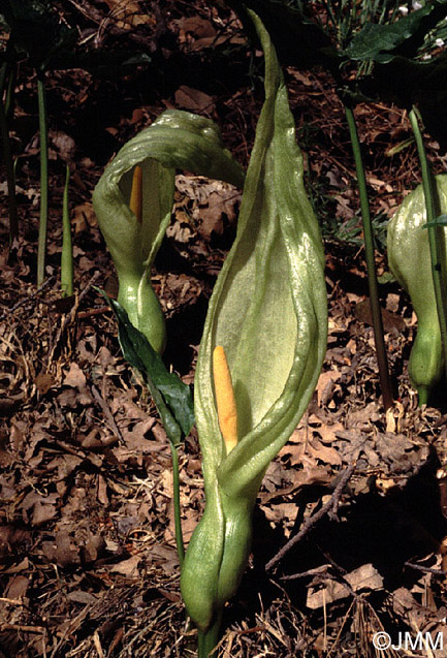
Q: distance from camera to the dry brown leaf @ [341, 590]?
A: 16.9 in
Q: Please tell me the depth of the plant stem @ [370, 261] as seen from the camera.
A: 19.1 in
Q: How far from the camera would you say the dark green leaf @ [156, 377] is?
A: 14.9 in
Q: Which sits further from the lens, pixel [10, 419] or the dry stick @ [317, 514]?
A: pixel [10, 419]
Q: Measure how far the dark green leaf @ [156, 377] and the dry brown leaf @ [341, 590] are from each other.
A: 5.1 in
Q: Which of pixel [243, 136] or pixel [67, 335] is the shorter distance from the camera?
A: pixel [67, 335]
Q: What is the depth value of pixel [52, 55]?
A: 19.9 in
